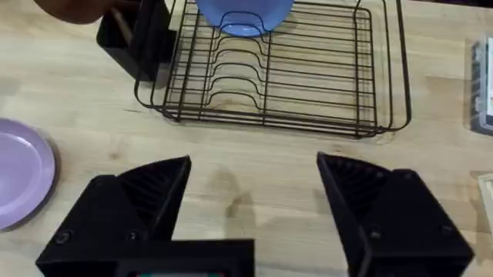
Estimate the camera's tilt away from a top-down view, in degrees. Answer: 17
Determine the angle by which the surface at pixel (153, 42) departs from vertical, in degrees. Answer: 2
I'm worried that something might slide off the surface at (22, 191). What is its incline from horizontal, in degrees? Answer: 4
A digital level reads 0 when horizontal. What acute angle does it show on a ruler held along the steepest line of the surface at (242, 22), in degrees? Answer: 55
